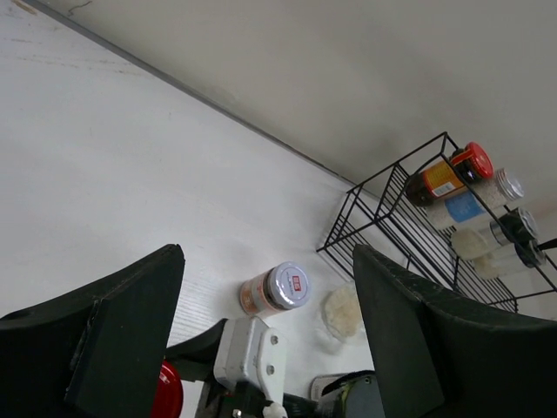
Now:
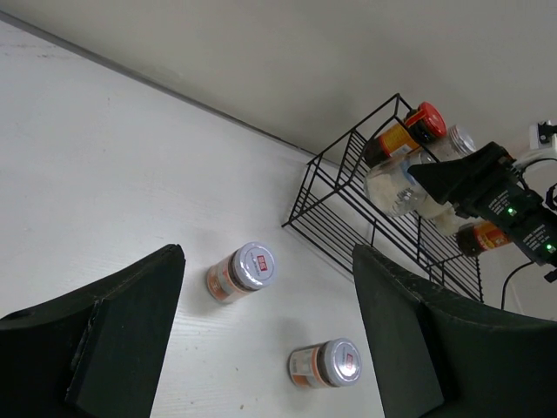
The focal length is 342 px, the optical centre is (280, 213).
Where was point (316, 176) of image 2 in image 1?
[355, 205]
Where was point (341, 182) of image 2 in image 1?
[381, 214]
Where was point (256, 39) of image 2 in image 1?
[311, 70]
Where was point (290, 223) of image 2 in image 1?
[325, 249]
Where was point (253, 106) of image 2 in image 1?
[301, 132]
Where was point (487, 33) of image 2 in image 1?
[544, 80]
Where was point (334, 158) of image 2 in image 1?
[375, 189]
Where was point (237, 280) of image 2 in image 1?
[270, 298]
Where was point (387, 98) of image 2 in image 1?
[434, 136]
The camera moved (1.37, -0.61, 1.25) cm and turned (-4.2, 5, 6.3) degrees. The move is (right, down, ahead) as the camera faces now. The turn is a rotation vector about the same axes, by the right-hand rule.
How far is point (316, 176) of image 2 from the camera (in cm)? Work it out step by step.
In image 1: (355, 205)
Lens distortion: small
Without the rotation = (355, 205) rotated by (4.2, -5, -6.3) degrees = (322, 174)
Parallax in x = 322 - 316 = 6 px, too small to triangulate
Depth by eye ~ 75.1 cm
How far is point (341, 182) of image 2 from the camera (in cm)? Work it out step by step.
In image 1: (381, 214)
Lens distortion: small
Without the rotation = (381, 214) rotated by (4.2, -5, -6.3) degrees = (348, 180)
Parallax in x = 348 - 341 = 7 px, too small to triangulate
Depth by eye ~ 79.8 cm
